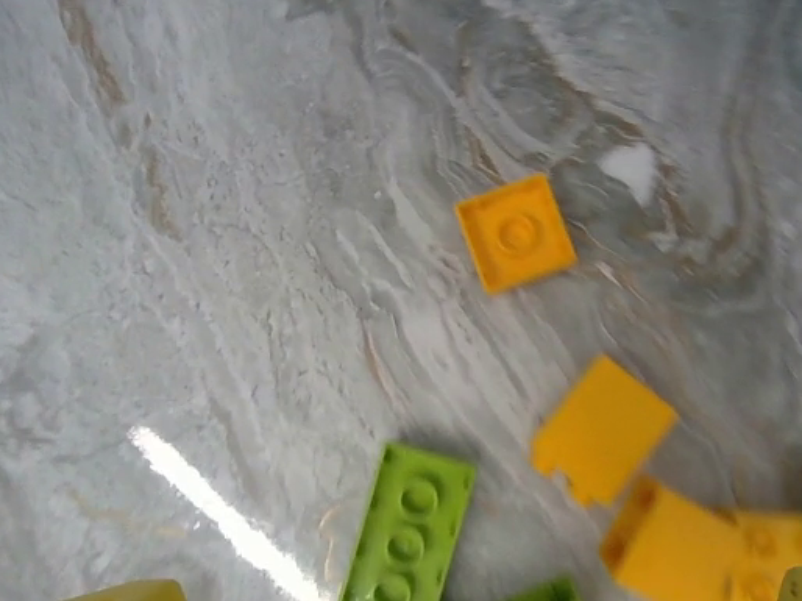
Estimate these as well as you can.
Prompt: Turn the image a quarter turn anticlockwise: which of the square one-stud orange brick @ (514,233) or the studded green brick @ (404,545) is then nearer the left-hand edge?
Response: The square one-stud orange brick.

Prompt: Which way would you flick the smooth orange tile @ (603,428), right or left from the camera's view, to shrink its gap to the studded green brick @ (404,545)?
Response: Left.

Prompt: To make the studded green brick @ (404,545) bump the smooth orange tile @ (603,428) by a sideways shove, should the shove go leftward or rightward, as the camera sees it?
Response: Rightward.

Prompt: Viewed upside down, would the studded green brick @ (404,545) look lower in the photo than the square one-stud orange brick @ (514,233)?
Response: No.

